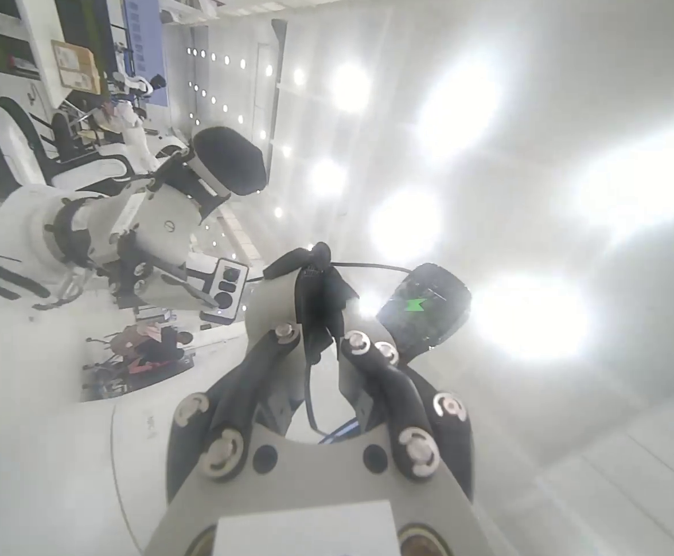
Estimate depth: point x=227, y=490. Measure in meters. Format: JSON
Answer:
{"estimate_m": 0.06}
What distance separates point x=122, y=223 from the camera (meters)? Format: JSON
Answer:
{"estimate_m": 0.17}
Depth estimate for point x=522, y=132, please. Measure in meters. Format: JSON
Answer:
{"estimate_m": 3.22}
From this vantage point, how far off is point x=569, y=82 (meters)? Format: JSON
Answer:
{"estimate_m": 2.96}
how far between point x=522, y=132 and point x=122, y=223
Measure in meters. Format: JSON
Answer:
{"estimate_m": 4.26}
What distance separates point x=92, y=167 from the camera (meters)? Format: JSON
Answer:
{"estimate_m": 1.88}
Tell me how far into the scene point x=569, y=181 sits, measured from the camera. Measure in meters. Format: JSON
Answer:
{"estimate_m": 3.10}
